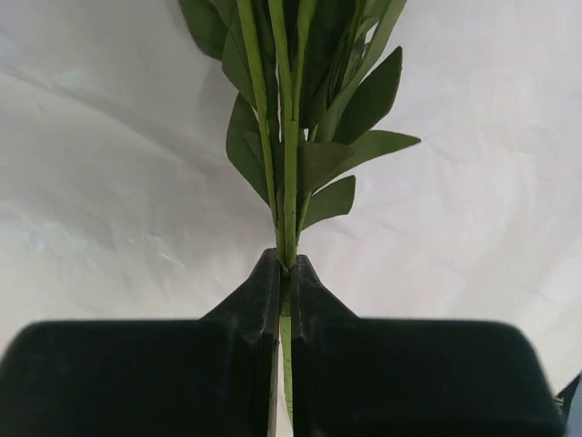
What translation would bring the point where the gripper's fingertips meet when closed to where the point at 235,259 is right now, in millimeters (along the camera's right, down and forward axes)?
(-23, 0, 11)

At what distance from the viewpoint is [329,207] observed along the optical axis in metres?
0.155

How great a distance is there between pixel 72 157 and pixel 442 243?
0.601 ft

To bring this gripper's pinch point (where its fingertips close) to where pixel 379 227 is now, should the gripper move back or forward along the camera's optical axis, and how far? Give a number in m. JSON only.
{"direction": "forward", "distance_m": 0.031}

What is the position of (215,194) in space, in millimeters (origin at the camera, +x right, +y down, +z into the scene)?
(-31, -10, 143)

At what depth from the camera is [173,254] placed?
0.491ft

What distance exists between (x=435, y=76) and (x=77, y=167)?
145mm

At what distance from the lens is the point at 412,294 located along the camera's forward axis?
21.4 cm

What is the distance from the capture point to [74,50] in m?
0.108

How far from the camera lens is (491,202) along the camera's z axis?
0.199m

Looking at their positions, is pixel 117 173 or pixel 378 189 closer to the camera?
pixel 117 173

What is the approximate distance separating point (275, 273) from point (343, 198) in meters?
0.058

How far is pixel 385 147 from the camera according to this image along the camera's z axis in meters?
0.151

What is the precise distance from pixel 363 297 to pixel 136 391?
18.1 cm

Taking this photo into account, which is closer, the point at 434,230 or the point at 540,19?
the point at 540,19

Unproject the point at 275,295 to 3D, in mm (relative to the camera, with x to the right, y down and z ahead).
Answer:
(-4, 21, 95)

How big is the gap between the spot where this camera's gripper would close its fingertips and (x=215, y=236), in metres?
0.032

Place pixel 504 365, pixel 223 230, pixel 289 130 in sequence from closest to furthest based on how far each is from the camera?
1. pixel 504 365
2. pixel 289 130
3. pixel 223 230

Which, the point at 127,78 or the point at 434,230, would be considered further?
the point at 434,230

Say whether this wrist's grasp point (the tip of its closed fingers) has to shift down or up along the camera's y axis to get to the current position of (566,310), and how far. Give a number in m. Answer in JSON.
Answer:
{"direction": "down", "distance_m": 0.055}

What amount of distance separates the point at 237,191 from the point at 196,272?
42 mm

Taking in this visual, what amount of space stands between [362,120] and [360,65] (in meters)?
0.018

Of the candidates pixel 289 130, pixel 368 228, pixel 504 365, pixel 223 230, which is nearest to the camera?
pixel 504 365

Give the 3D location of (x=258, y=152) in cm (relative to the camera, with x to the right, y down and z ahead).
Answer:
(-1.2, -2.3, 12.3)

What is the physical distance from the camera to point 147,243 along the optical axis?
0.144 metres

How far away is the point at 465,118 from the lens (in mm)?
167

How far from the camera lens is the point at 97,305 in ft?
0.492
